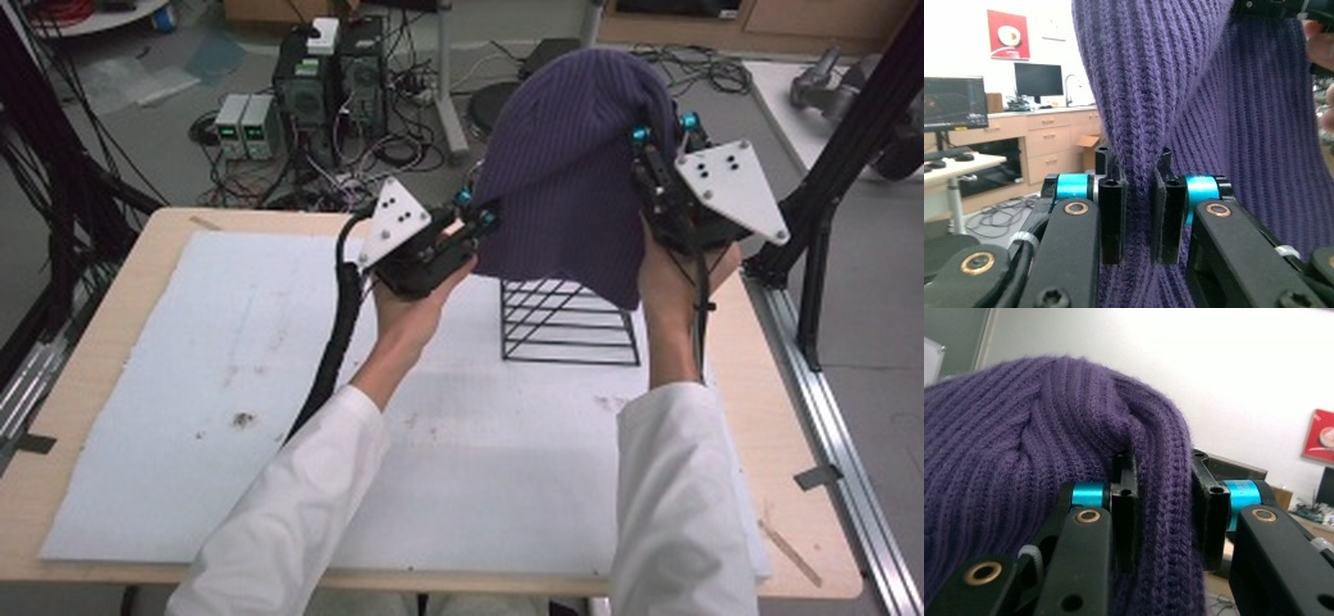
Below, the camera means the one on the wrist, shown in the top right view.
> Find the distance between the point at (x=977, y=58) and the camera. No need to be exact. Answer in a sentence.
The point at (x=977, y=58) lies at roughly 277 centimeters from the camera.
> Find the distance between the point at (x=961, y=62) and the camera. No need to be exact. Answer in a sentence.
The point at (x=961, y=62) lies at roughly 265 centimeters from the camera.
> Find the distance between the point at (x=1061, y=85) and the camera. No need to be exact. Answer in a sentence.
The point at (x=1061, y=85) lies at roughly 340 centimeters from the camera.
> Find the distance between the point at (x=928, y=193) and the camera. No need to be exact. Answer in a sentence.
The point at (x=928, y=193) lies at roughly 157 centimeters from the camera.
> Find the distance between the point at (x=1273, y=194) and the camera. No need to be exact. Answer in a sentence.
The point at (x=1273, y=194) lies at roughly 18 centimeters from the camera.
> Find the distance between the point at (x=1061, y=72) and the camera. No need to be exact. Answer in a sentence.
The point at (x=1061, y=72) lies at roughly 339 centimeters from the camera.
